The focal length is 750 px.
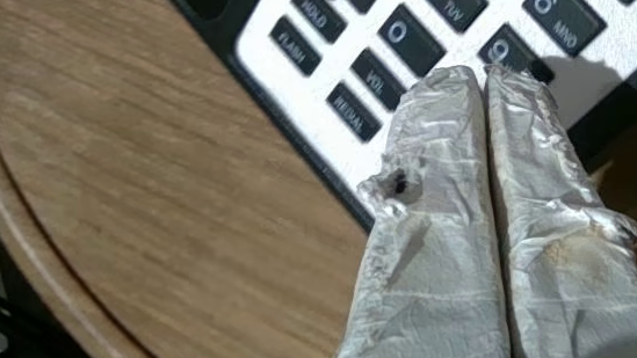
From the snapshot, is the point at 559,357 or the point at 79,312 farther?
the point at 79,312

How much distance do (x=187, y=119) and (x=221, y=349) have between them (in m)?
0.08

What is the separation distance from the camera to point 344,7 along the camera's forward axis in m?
0.17

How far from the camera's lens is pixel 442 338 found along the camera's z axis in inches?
3.16

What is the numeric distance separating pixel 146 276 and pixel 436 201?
21.1cm

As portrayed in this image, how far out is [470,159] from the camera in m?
0.10

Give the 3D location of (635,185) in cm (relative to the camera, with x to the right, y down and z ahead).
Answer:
(7.8, 0.2, 17.7)

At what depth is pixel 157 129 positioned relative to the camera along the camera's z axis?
0.869 ft

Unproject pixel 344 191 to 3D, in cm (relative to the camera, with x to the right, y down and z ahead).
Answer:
(0.7, 0.3, 18.9)

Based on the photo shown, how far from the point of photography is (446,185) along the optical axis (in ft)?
0.32

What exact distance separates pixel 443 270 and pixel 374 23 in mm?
87

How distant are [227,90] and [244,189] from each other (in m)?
0.03

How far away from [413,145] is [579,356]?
0.04m

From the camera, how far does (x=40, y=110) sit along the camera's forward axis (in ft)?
0.98

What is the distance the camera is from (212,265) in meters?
0.27

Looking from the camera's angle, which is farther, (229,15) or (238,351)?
(238,351)

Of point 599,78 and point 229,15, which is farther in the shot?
point 229,15

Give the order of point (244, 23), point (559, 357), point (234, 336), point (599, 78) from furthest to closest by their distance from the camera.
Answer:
point (234, 336) > point (244, 23) > point (599, 78) > point (559, 357)

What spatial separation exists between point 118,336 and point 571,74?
0.745 feet

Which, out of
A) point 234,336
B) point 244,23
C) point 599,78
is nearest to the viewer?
point 599,78

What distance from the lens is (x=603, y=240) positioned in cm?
8.8

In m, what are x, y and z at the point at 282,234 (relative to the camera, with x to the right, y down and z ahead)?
(-0.011, 0.017, 0.245)

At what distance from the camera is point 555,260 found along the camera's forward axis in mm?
87
